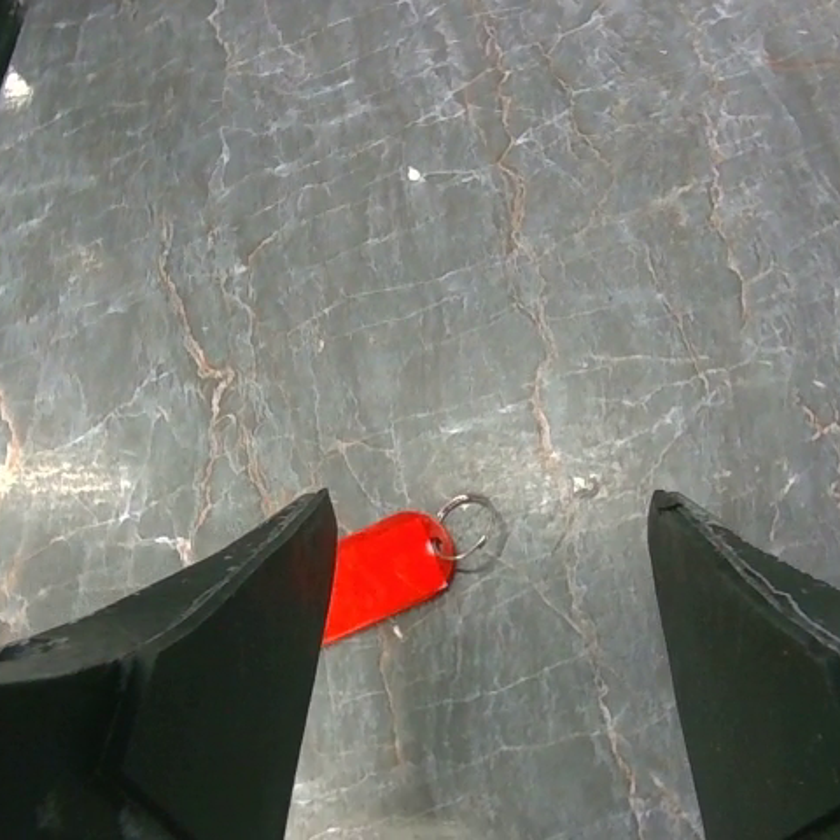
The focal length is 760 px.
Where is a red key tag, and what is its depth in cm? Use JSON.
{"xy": [396, 559], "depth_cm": 18.1}
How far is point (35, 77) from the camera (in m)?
0.266
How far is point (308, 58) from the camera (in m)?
0.245
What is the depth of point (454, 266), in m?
0.209
